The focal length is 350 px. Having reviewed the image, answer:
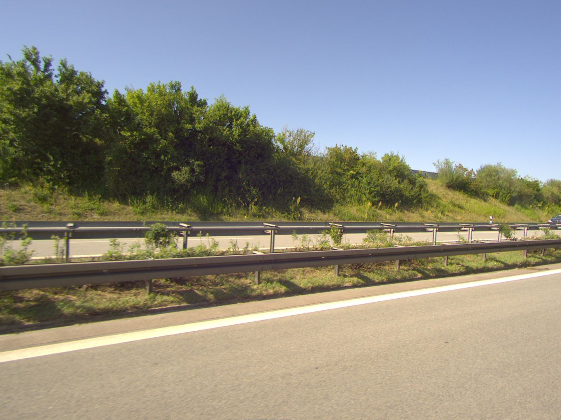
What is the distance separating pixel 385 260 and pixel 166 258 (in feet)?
19.4

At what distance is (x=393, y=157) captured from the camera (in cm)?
3792

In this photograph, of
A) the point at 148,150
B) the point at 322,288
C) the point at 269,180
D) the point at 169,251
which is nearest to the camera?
the point at 169,251

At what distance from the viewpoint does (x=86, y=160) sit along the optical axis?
21.2 metres

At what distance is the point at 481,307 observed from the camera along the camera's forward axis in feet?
19.1

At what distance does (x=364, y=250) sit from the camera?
294 inches

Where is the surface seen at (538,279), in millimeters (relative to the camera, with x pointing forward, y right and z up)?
(8693, 6292, -1642)

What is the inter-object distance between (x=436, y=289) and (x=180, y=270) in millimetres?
5195

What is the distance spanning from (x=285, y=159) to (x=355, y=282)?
21.9 m

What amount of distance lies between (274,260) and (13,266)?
3.93 m

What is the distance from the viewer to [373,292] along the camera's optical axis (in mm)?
6752

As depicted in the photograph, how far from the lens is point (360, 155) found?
35.0 metres

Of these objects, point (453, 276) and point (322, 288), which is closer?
point (322, 288)

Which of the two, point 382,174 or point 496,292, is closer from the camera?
point 496,292

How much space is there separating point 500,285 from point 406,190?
31.3m

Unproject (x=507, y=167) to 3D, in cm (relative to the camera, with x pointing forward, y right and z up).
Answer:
(5405, 3442, 621)

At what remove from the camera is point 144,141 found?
22.6 meters

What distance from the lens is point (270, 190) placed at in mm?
27823

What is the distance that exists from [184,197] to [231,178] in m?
4.09

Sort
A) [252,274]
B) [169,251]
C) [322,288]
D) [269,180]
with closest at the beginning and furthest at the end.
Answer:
[169,251] < [252,274] < [322,288] < [269,180]

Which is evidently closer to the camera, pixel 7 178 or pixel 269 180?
pixel 7 178

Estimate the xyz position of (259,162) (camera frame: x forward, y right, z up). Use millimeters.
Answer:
(26957, -1639, 3560)

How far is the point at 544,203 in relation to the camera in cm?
5931
